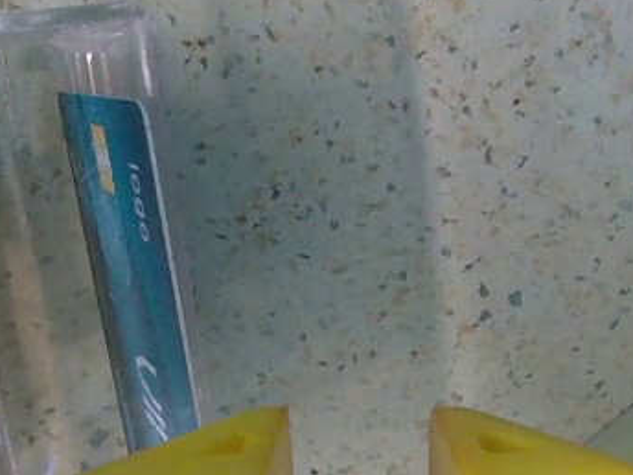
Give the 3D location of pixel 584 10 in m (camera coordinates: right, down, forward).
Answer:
(0.063, -0.053, 0.163)

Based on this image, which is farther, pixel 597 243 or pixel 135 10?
pixel 597 243

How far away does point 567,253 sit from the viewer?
0.587 feet

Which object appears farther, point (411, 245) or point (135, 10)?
point (411, 245)

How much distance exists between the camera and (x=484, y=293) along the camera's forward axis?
0.18m

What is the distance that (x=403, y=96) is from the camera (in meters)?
0.16

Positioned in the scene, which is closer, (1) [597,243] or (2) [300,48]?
(2) [300,48]

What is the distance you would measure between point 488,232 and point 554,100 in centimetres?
3.6

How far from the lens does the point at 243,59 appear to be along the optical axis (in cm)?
15.5

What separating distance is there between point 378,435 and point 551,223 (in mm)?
68

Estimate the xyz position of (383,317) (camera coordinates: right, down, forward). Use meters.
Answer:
(0.016, 0.019, 0.177)

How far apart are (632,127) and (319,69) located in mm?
79

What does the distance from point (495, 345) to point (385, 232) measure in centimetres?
4.2

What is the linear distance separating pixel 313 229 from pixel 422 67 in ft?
0.15

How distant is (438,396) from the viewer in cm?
18.5

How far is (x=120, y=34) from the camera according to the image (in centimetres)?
14.7

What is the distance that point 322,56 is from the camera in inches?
6.20

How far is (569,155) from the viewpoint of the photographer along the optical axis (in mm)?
172

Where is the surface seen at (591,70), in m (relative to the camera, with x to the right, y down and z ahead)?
(0.066, -0.040, 0.167)

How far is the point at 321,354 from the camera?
0.580ft
